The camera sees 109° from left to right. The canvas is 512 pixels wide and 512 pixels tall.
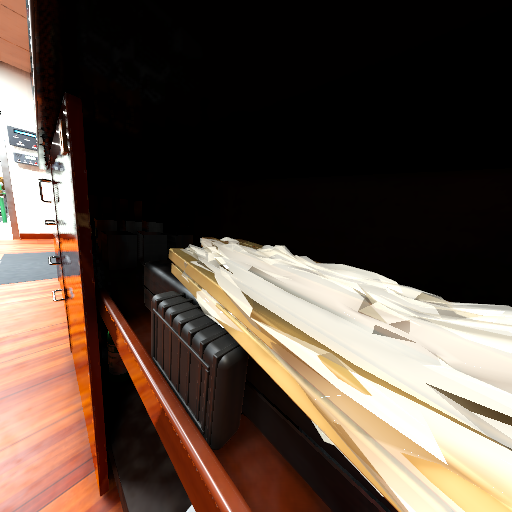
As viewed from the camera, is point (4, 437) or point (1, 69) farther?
point (1, 69)

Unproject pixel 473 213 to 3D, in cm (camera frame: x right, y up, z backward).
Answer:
(44.4, 8.7, -37.3)

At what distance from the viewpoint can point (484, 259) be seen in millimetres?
369

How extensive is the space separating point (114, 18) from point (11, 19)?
310.9 cm

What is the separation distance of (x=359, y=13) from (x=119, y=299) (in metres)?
0.49

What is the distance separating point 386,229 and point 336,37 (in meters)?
0.44

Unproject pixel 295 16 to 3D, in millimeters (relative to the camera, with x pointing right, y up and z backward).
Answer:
(29, 174, -132)

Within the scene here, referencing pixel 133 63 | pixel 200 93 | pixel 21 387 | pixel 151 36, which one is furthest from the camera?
pixel 21 387

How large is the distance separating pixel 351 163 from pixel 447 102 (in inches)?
8.96

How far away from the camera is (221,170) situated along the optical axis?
0.65m

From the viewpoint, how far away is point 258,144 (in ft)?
1.23

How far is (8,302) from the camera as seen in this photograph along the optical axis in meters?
1.14

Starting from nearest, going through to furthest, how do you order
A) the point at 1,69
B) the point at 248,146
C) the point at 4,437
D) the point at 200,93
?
the point at 200,93 < the point at 248,146 < the point at 4,437 < the point at 1,69

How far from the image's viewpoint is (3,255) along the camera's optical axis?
74.27 inches

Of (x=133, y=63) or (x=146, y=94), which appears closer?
(x=133, y=63)

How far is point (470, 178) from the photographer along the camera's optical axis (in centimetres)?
37.2

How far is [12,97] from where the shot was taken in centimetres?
225.6

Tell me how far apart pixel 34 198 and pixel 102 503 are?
3736 millimetres

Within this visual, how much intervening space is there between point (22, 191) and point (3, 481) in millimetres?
3545

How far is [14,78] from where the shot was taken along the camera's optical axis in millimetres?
2237

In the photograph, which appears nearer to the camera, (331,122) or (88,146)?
(331,122)

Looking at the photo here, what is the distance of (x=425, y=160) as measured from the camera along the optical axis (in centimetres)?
35.4

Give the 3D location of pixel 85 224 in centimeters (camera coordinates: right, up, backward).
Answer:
(-28.7, 5.3, -30.7)
